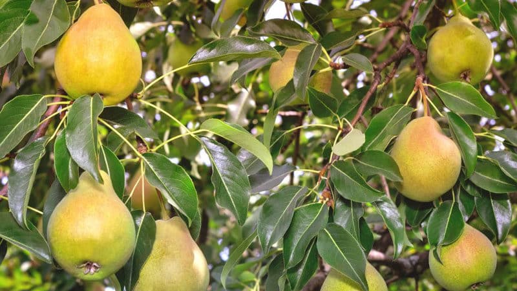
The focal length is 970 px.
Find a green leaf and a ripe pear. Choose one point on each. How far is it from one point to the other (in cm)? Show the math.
Green leaf: at (233, 50), depth ~ 90.1 cm
Ripe pear: at (92, 229), depth ~ 78.7 cm
Difference in the image plane ~ 19.3 cm
Depth difference = 90.1 - 78.7 = 11.4 cm
Straight-line distance = sqrt(difference in the image plane**2 + depth difference**2) = sqrt(19.3**2 + 11.4**2) = 22.4 cm
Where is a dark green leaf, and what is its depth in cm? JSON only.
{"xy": [24, 178], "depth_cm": 82.7}
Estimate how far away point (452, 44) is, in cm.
104.3
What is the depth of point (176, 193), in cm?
86.4
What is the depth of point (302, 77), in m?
0.973
